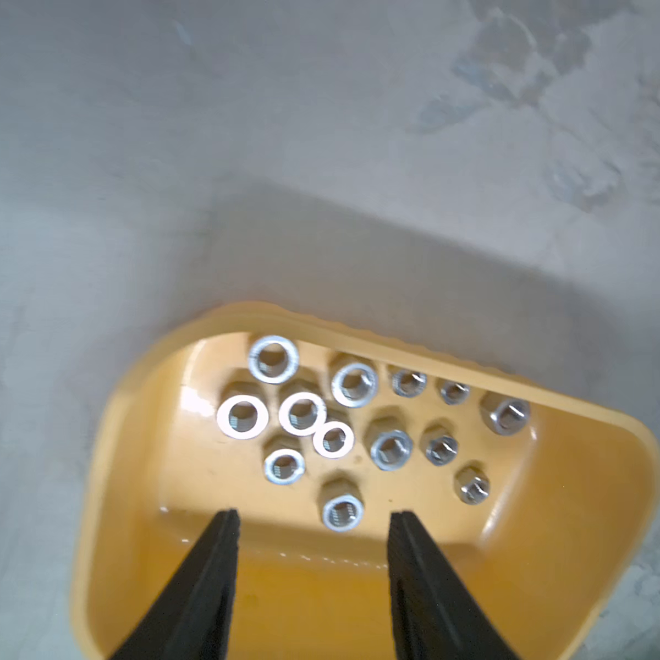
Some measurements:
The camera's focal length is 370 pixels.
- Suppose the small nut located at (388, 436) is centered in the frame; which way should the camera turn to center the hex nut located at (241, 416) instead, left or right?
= left
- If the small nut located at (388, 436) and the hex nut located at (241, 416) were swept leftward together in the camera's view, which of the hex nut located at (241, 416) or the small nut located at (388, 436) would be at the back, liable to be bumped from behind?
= the small nut
